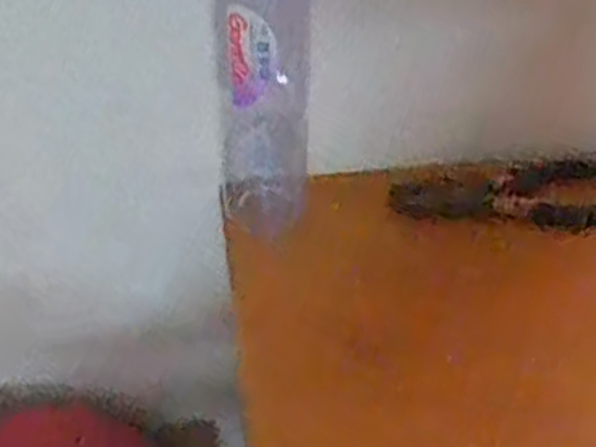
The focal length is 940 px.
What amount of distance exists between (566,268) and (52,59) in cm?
41.8

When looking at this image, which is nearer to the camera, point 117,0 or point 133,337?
point 117,0

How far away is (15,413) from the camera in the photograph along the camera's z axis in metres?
0.848

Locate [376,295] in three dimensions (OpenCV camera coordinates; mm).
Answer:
(64, 58, 764)

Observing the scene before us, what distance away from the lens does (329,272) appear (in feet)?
2.480

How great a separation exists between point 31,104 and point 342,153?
0.348 metres

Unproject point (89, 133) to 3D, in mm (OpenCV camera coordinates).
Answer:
(-150, -65, 667)

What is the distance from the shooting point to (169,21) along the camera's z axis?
0.602 metres

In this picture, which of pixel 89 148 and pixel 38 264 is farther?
pixel 38 264

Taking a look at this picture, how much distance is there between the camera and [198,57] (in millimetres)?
617

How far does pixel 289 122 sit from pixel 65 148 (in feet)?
0.539

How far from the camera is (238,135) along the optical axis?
2.229 feet

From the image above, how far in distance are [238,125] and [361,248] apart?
15.3 cm

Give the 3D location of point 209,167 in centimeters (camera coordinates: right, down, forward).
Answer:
(-6.5, -4.1, 69.0)

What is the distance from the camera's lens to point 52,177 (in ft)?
2.281

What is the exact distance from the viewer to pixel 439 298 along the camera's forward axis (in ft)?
2.528

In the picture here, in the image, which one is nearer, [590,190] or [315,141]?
[590,190]

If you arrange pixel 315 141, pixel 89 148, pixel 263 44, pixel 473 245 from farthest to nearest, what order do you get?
pixel 315 141 > pixel 473 245 > pixel 89 148 > pixel 263 44

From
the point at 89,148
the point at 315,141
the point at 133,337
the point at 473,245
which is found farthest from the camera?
the point at 315,141

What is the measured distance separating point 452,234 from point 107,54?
29.9 cm

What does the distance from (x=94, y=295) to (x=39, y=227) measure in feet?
0.302

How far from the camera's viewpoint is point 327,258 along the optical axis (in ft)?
2.471

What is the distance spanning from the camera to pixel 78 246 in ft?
2.459
